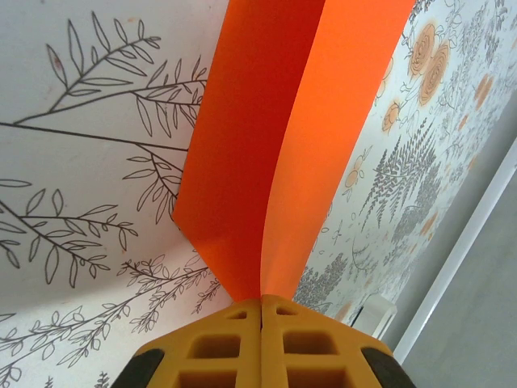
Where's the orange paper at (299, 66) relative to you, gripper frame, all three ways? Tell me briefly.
Roughly 0.7 cm right, 6.7 cm up and 0.2 cm forward.
